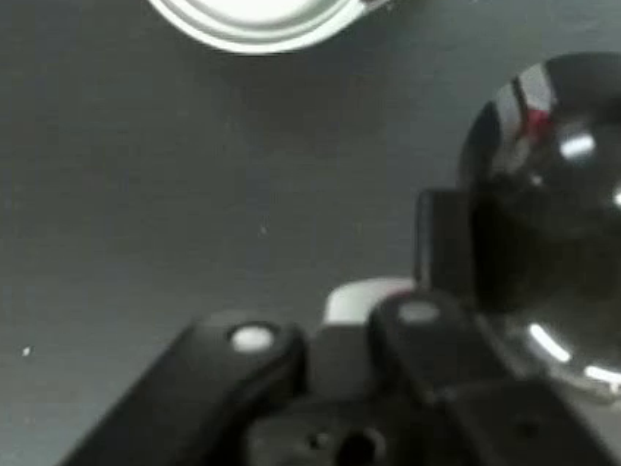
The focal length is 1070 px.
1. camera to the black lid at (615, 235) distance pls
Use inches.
6.3
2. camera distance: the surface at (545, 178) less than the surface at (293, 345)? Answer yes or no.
no
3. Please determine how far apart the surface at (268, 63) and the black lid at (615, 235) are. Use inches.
8.1
